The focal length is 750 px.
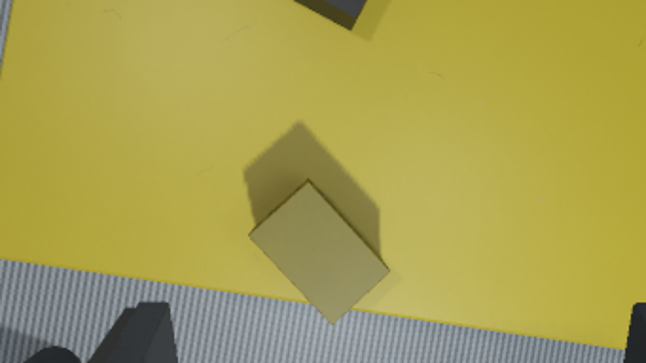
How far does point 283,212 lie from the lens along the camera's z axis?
0.407 meters

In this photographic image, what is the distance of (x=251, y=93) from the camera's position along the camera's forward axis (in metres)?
0.459

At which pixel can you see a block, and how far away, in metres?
(319, 252), 0.408 metres

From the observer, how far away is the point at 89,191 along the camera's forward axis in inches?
18.11

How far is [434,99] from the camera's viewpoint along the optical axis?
1.514 feet

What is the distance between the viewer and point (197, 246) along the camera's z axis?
0.462m
